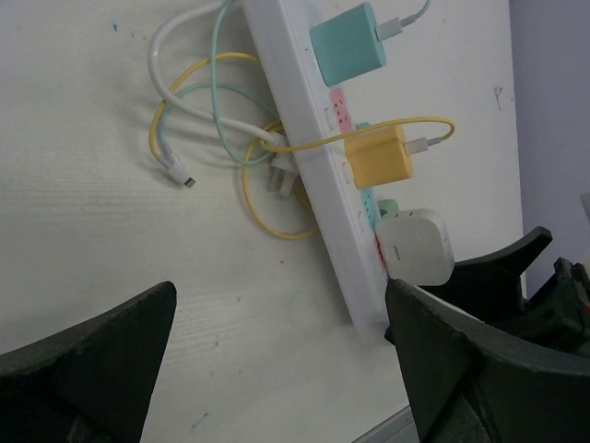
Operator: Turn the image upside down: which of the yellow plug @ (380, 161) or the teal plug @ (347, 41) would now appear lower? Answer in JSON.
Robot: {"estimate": "the teal plug"}
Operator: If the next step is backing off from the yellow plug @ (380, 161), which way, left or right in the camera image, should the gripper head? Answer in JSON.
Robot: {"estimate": "left"}
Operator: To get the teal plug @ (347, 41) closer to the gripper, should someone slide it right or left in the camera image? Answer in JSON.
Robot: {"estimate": "left"}
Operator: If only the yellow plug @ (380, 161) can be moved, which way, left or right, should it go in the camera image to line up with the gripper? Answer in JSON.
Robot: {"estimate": "left"}
